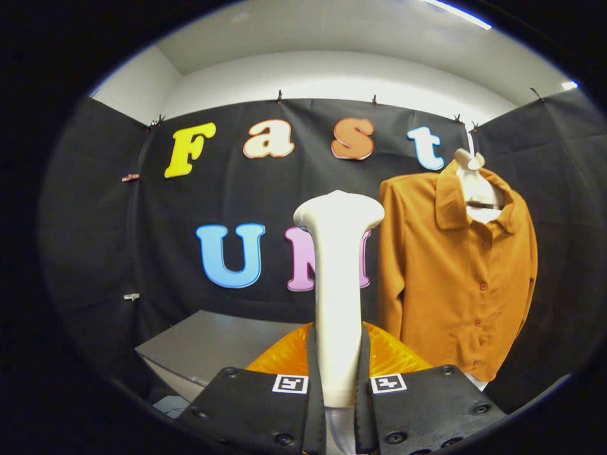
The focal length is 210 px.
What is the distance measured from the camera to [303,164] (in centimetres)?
85.1

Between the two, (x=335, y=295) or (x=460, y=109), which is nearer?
(x=335, y=295)

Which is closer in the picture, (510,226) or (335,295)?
(335,295)

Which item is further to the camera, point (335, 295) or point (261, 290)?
point (261, 290)

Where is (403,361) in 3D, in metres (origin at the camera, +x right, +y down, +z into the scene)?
(0.045, 0.075, 0.071)

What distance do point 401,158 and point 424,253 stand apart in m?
0.730

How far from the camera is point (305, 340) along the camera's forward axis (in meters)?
0.104

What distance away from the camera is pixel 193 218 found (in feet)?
2.694

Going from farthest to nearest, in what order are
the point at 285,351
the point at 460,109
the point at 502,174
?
the point at 460,109
the point at 502,174
the point at 285,351

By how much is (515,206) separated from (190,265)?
1.132 m

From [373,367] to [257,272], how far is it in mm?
791

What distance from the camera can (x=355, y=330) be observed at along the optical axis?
0.338 feet

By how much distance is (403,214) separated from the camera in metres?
0.327

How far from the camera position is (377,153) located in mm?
850

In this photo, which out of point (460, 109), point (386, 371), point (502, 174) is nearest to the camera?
point (386, 371)

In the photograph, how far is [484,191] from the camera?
0.307 m

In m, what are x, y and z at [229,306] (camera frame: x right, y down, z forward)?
(-0.340, 0.387, 0.809)

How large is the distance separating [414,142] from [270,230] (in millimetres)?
839

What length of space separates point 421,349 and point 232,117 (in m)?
1.204

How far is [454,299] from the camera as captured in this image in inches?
11.24

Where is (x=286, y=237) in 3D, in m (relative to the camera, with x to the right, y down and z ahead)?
(-0.071, 0.045, 0.833)

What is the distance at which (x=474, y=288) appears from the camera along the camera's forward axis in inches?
11.03

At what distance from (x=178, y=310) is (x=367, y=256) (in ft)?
3.155
